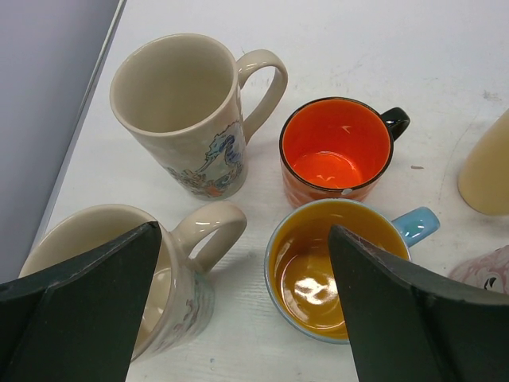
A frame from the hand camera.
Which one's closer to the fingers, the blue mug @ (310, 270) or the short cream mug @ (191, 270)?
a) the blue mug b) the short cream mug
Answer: b)
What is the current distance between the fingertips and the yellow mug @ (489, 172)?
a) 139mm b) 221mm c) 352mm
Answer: b)
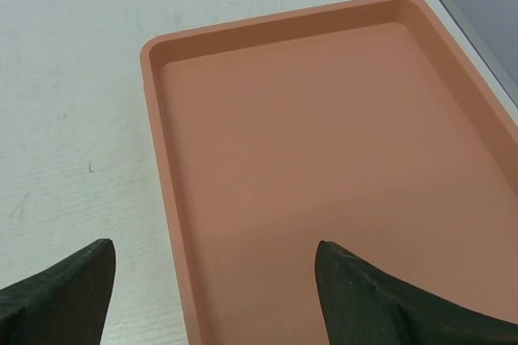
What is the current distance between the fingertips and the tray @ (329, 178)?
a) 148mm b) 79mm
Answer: a)
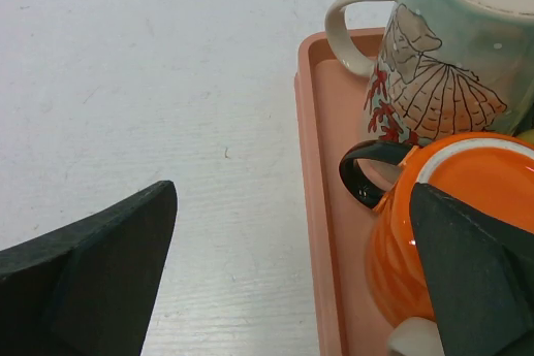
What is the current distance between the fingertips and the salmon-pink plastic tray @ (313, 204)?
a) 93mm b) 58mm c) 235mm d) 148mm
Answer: a)
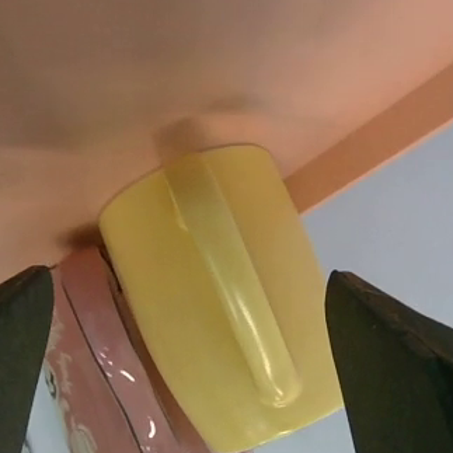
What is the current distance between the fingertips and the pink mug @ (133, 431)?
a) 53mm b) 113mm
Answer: b)
